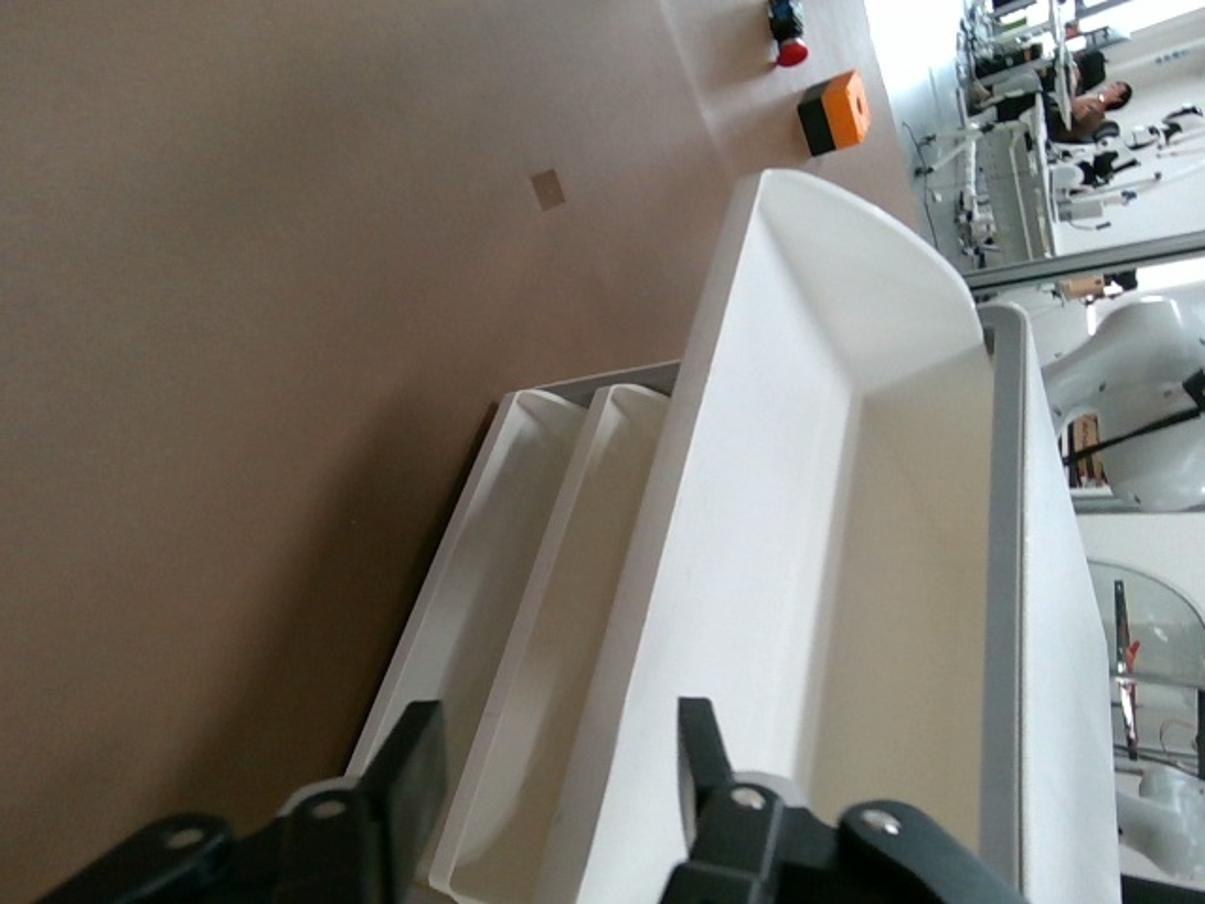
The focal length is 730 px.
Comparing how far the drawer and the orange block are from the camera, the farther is the orange block.
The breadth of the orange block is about 9 centimetres.
